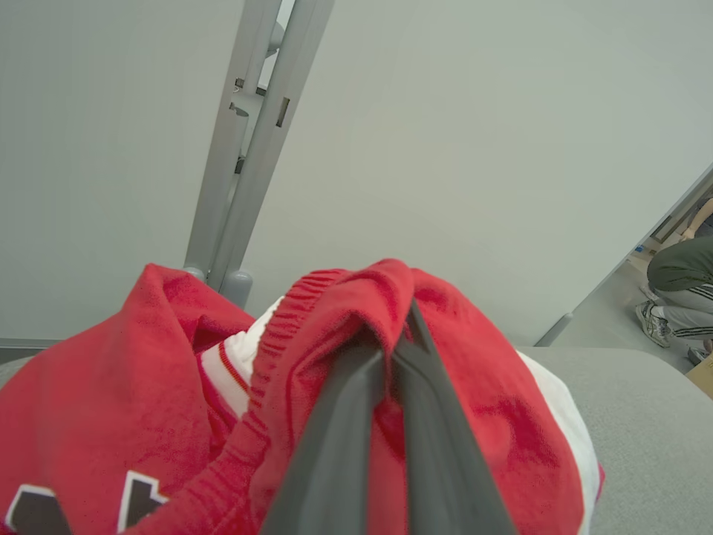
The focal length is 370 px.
[request] Estimate the true distance between the seat located at (679, 446) and the point at (538, 130). In cm, please.
[reply] 46.9cm.
[request] The seat located at (679, 446) is how far from the camera, in cm?
[reply] 41.6cm.
[request] How far back from the lens is the point at (515, 254), in cm?
[reply] 72.4cm.
[request] In three-dimensional space, how far apart are the point at (625, 117) and the grey post located at (255, 151), in cm?
[reply] 60.1cm.
[request] Does the point at (32, 379) or the grey post located at (255, 151) sit farther from the camera?
[reply] The grey post located at (255, 151).
[request] Which one is deeper in the image, the point at (4, 44) or the point at (653, 218)?
[reply] The point at (653, 218).
[request] camera to the point at (625, 117) distance pls
In cm, please.
[reply] 57.9cm.
